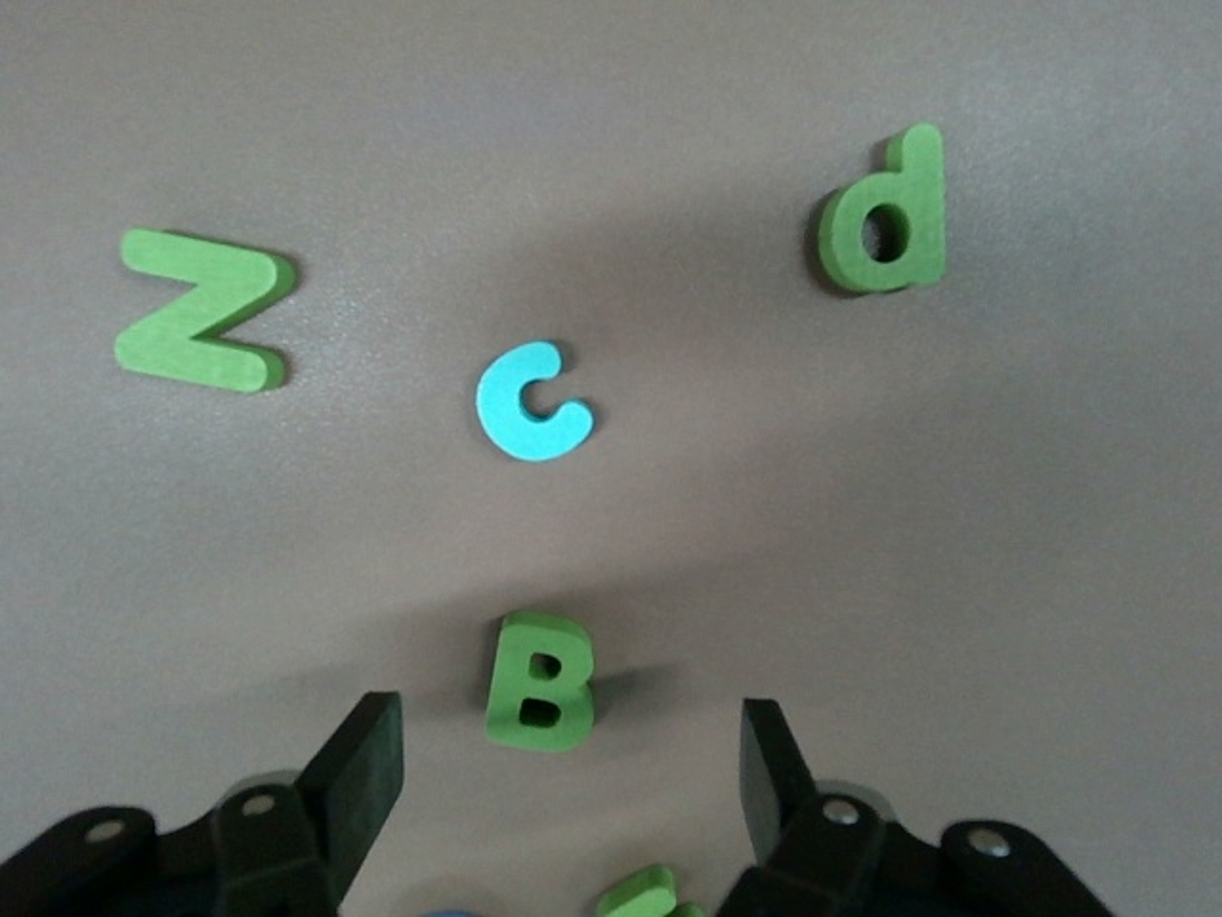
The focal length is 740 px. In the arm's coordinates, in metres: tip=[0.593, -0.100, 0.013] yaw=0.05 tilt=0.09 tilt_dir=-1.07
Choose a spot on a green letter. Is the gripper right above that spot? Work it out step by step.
Green letter: at (541, 702)
Going straight down, the gripper lands at: (571, 724)
Error right in the picture ≈ -0.008 m
Error up in the picture ≈ 0.003 m
Picture right, in the arm's axes = (cos(yaw), sin(yaw)) = (cos(0.05), sin(0.05)) = (0.999, 0.050)
Picture up, in the arm's axes = (-sin(yaw), cos(yaw)) = (-0.050, 0.999)
Move = error right × picture right + error up × picture up = -0.008 × (0.999, 0.050) + 0.003 × (-0.050, 0.999) = (-0.008, 0.003) m
Goal = tip + move = (0.593, -0.100) + (-0.008, 0.003) = (0.585, -0.097) m
Length of the move = √((-0.008)² + 0.003²) = 0.009 m
Lined up (within 0.02 m)? 0.009 < 0.02, so yes
